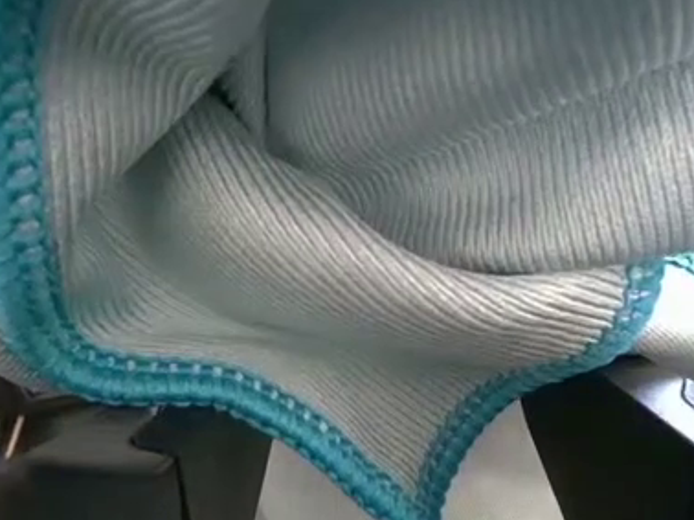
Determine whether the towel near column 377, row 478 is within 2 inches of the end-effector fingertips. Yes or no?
Yes.
